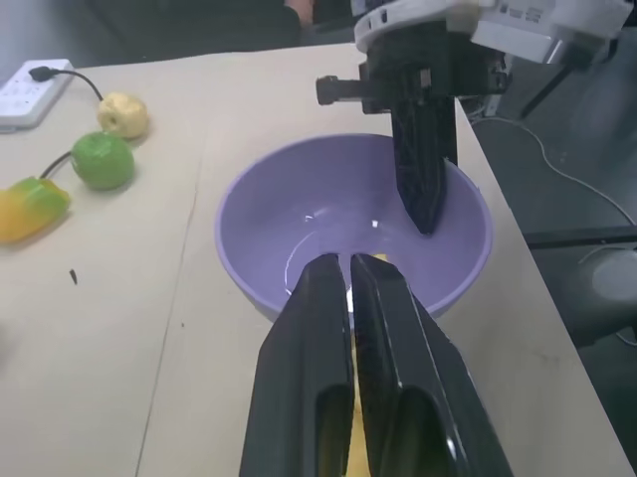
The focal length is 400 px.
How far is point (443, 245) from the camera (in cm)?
20.4
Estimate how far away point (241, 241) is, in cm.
20.2
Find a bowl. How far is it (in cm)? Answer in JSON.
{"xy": [321, 196], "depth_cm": 23.2}
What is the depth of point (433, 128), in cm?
19.0
